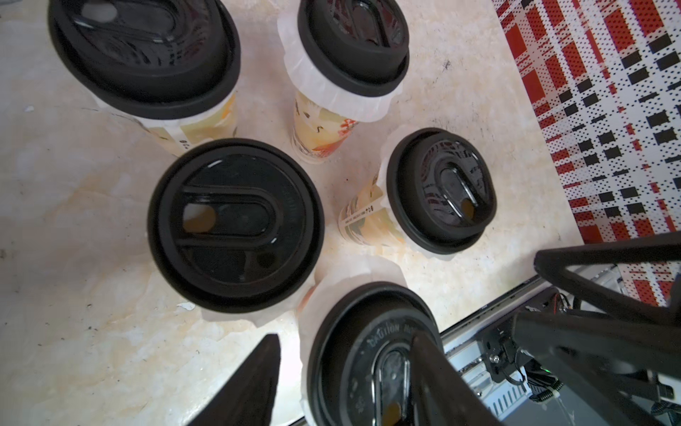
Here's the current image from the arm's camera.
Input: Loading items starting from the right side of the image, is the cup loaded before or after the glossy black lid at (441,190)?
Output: after
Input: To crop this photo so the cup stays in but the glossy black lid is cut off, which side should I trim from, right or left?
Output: right
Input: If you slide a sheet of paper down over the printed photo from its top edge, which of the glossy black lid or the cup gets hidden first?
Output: the cup
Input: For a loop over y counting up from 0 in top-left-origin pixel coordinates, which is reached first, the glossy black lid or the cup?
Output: the cup
